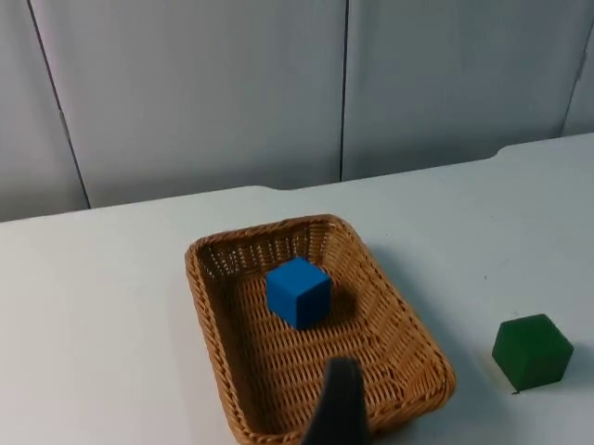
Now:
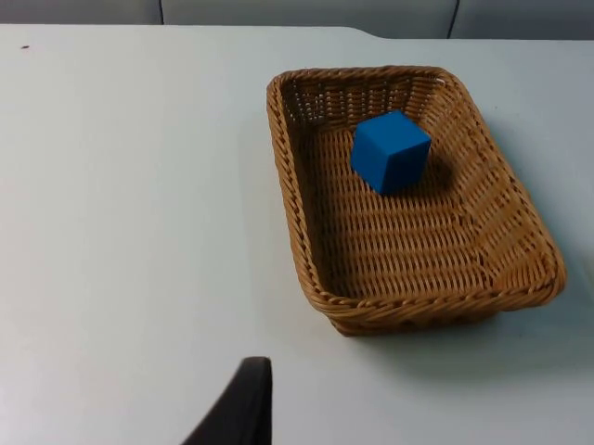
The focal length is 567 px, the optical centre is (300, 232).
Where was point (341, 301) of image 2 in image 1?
[268, 439]
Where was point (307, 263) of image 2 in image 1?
[235, 409]
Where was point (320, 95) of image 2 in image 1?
[233, 252]
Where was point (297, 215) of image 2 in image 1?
[222, 366]
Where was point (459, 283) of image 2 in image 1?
[375, 398]
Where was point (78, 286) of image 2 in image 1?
out of view
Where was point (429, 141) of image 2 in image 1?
[329, 279]
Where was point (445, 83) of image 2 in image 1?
[335, 227]
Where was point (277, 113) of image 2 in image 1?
[196, 277]
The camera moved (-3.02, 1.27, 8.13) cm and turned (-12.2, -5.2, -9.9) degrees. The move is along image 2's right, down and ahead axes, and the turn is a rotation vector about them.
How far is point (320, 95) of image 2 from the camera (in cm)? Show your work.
Match in image 1: (233, 252)
Lens distortion: small
Corrected for the turn = (233, 252) rotated by (12.2, 5.2, 9.9) degrees = (292, 123)
Parallax in x = 292 − 320 = -28 px
Pixels from centre = 292 − 300 = -8 px
Depth = (focal length × move right − pixels from centre × move ahead) / parallax = (567 × (-3.02) − (-8) × 8.13) / (-28) = (-1712.34 − (-65.04)) / (-28) = -1647.3 / (-28) = 58.8 cm
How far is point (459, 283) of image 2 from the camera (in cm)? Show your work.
Match in image 1: (375, 398)
Lens distortion: small
Corrected for the turn = (375, 398) rotated by (12.2, 5.2, 9.9) degrees = (405, 289)
Parallax in x = 405 − 459 = -54 px
Pixels from centre = 405 − 300 = 105 px
Depth = (focal length × move right − pixels from centre × move ahead) / parallax = (567 × (-3.02) − 105 × 8.13) / (-54) = (-1712.34 − 853.65) / (-54) = -2565.99 / (-54) = 47.5 cm
